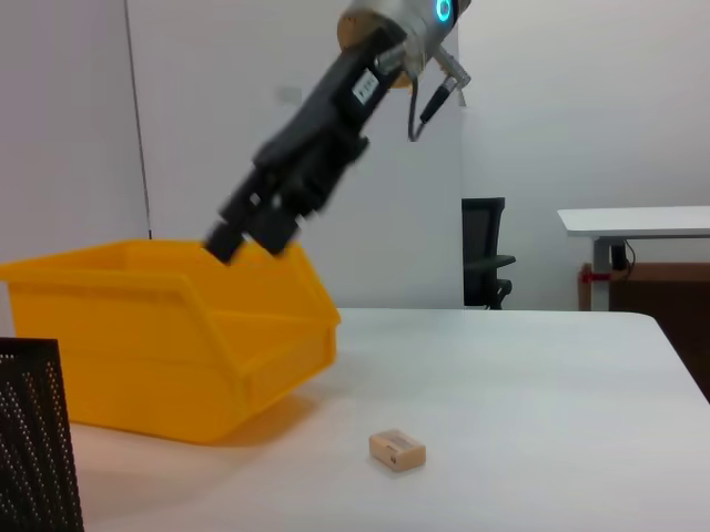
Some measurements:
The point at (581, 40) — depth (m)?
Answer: 2.625 metres
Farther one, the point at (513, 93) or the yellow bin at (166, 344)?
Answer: the point at (513, 93)
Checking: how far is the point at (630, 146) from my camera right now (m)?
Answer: 2.669 metres
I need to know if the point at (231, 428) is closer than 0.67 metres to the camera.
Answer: yes
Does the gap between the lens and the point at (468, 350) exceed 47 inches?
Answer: no
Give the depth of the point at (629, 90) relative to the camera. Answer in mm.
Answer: 2628 millimetres
